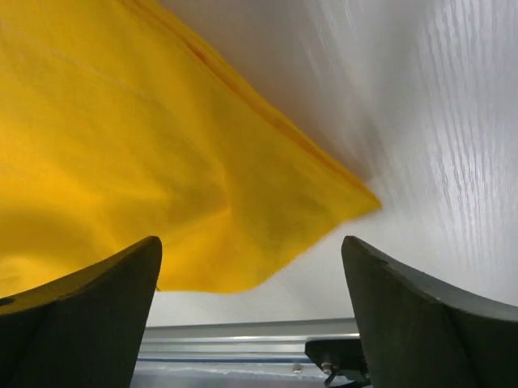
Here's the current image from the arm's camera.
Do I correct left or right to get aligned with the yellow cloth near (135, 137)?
Left
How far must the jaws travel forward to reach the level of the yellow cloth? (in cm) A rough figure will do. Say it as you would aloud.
Three centimetres
